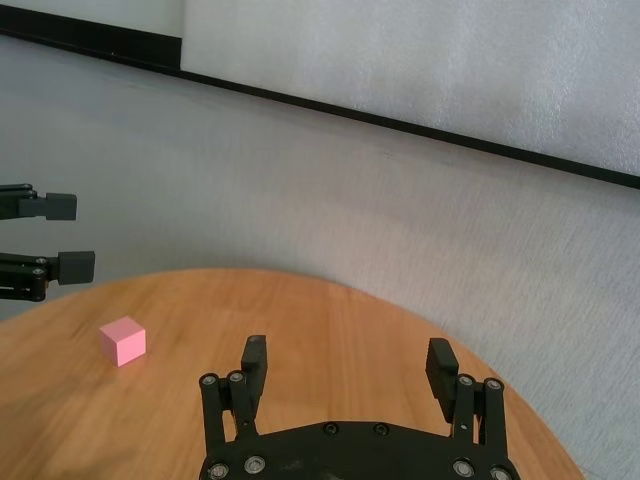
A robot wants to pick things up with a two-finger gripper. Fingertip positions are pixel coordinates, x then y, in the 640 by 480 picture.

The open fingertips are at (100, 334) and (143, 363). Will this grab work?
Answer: Yes

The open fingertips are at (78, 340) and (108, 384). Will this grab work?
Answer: No

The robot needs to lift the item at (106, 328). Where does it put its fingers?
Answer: [[84, 364], [152, 330]]

